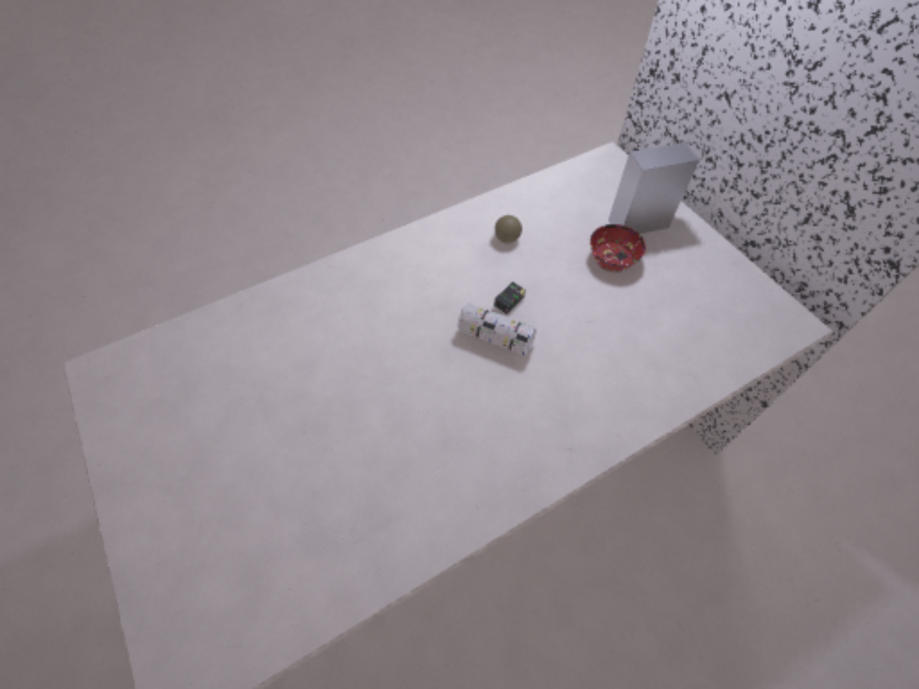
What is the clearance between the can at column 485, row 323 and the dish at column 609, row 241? 20.7 centimeters
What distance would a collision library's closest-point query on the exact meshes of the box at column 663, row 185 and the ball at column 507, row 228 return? 19.6 centimeters
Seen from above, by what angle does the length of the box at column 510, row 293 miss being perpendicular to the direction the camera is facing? 50°
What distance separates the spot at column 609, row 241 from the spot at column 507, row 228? 21.5 centimeters
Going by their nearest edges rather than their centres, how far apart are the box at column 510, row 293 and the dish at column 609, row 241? 15.5 centimeters
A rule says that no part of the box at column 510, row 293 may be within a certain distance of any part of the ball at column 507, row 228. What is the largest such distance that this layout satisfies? 10.3 centimeters
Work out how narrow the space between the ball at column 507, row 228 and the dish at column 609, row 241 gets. 13.5 centimeters
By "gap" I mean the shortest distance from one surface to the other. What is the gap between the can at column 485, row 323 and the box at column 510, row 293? 2.9 centimeters
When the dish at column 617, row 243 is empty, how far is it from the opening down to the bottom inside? 3.7 centimeters
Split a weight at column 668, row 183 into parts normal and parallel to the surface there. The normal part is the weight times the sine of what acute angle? 0°
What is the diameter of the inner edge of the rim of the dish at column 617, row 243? 10.5 centimeters
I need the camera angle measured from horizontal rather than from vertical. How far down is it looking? 57°
